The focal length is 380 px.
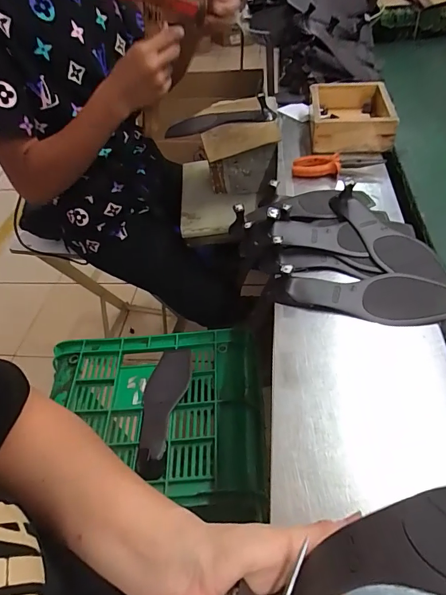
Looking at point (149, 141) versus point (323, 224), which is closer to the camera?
point (323, 224)

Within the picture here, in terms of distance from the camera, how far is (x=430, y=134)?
0.873 m

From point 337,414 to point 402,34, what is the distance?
161.7 cm

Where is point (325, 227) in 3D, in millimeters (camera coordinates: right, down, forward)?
(151, -103, 555)

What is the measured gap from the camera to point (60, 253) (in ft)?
3.260

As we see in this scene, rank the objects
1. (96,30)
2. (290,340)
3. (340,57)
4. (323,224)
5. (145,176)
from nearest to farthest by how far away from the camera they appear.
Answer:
1. (290,340)
2. (323,224)
3. (96,30)
4. (145,176)
5. (340,57)

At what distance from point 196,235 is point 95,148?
0.852ft

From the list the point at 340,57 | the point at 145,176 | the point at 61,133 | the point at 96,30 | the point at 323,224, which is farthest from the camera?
the point at 340,57

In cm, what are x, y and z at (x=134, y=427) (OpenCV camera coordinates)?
(-15.3, 22.7, 66.2)

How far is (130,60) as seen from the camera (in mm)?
583

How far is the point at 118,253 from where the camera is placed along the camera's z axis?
0.905 meters

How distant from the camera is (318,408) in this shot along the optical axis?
1.272 ft

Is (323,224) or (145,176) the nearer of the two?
(323,224)

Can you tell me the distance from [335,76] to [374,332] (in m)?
0.754

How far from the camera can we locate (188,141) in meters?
1.400

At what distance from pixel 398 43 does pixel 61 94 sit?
130.8 cm

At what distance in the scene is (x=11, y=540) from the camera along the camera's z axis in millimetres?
203

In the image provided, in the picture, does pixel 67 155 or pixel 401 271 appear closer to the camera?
pixel 401 271

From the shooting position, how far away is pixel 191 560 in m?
0.232

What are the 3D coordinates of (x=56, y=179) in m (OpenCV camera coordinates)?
(-0.315, -0.224, 0.740)

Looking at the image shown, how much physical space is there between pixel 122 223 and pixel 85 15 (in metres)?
0.382

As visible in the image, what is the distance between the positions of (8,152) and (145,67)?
11.70 inches

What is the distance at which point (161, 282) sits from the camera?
3.378ft
